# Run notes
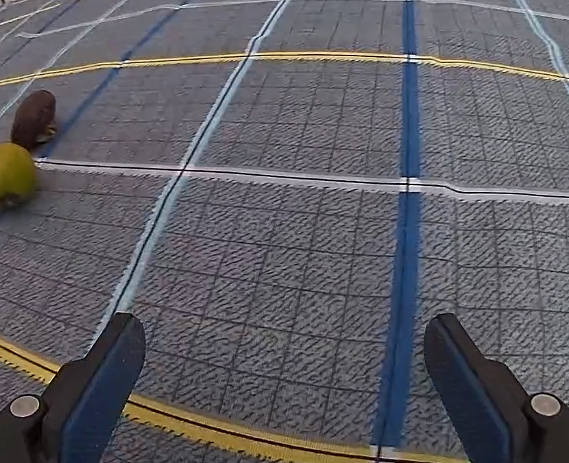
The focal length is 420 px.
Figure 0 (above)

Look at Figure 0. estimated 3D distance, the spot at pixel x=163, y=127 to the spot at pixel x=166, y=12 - 0.195 metres
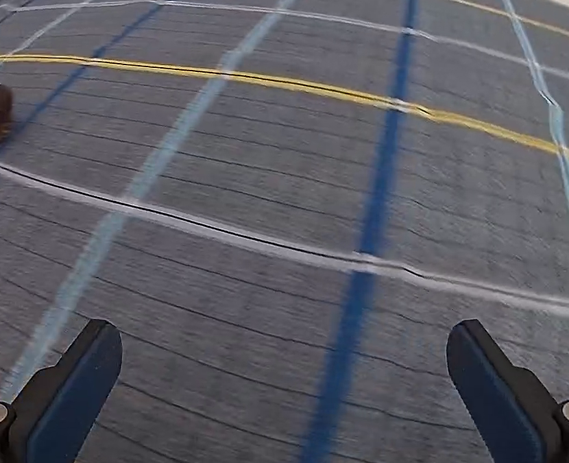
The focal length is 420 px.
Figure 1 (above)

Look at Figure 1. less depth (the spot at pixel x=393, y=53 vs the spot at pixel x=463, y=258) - The spot at pixel x=463, y=258
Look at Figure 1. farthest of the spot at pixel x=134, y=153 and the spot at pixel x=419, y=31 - The spot at pixel x=419, y=31
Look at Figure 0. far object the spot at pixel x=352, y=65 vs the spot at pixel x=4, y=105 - The spot at pixel x=4, y=105
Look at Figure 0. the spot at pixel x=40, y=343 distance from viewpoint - 0.146 metres
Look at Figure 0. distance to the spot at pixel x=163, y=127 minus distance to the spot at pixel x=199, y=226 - 0.050 metres
